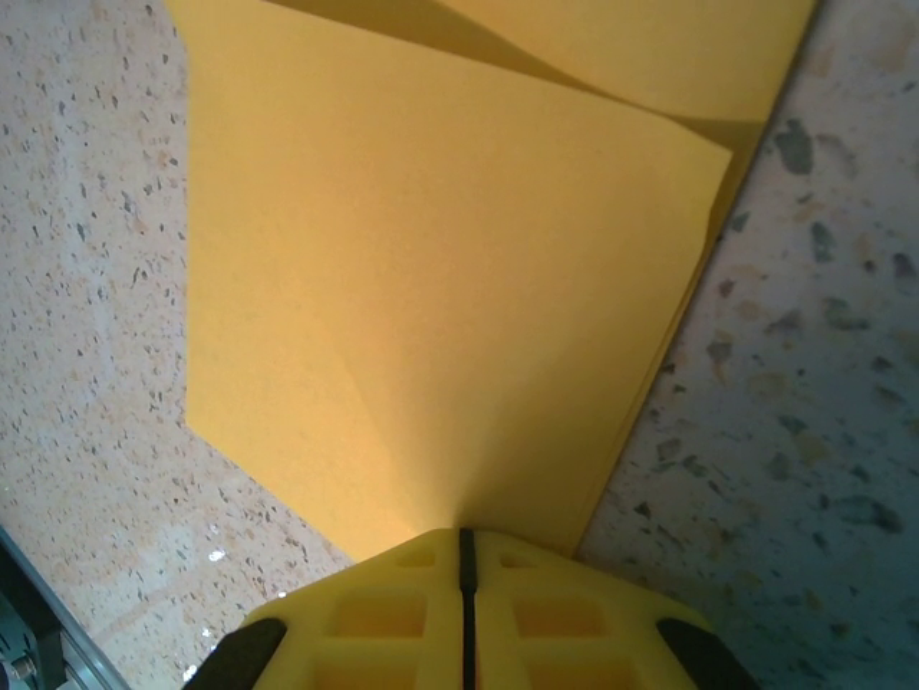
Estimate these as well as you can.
How far does the paper at x=431, y=289 sit to either side of the jaws? Answer in cm. Use signs: + is right.
Answer: -0.6
Forward distance along the gripper's axis, fingertips to the paper at x=431, y=289? Answer in cm.
Answer: 1.0
To point directly at the paper at x=431, y=289, which way does the arm need to shift in the wrist camera view, upward or downward?
Answer: up
